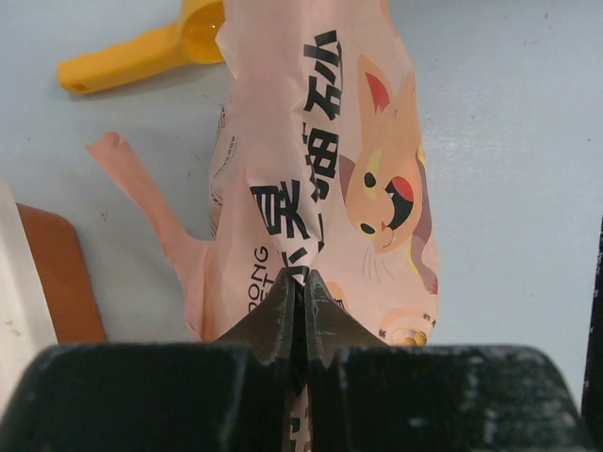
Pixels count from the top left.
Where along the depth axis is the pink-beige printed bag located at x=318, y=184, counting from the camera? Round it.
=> It's 14 centimeters away.
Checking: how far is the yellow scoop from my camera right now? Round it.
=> Maybe 27 centimeters.
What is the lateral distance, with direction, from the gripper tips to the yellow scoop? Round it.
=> My estimate is 8 centimeters left.
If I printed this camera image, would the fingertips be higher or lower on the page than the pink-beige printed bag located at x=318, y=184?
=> The fingertips are lower in the camera image.
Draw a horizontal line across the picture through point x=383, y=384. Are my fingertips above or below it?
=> The fingertips appear above point x=383, y=384 in the picture.
